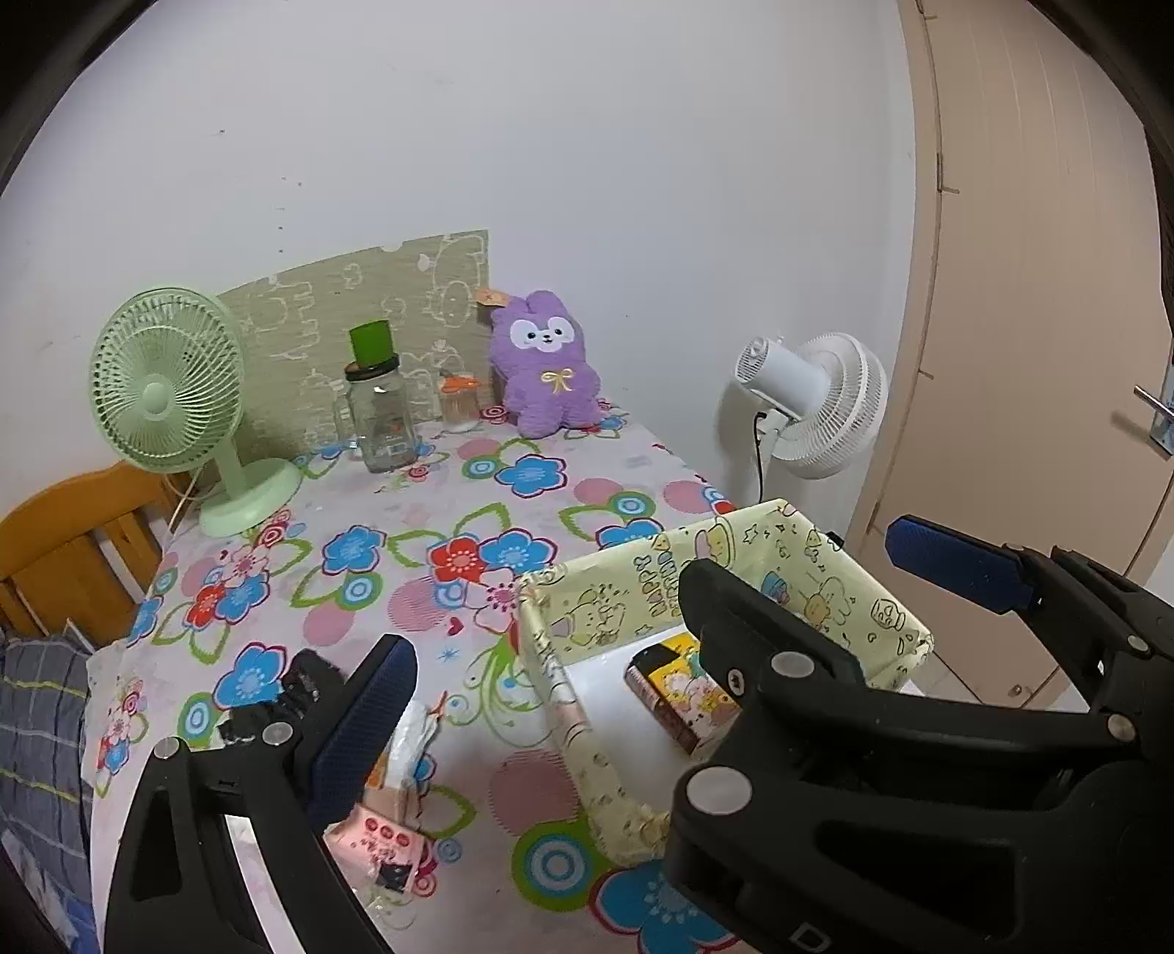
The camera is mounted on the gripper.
### I'm about to grab the purple plush bunny. How wide is it?
Roughly 4.7 inches.

### Distance from camera: which is greater, the green lid or the purple plush bunny?
The purple plush bunny, I'd say.

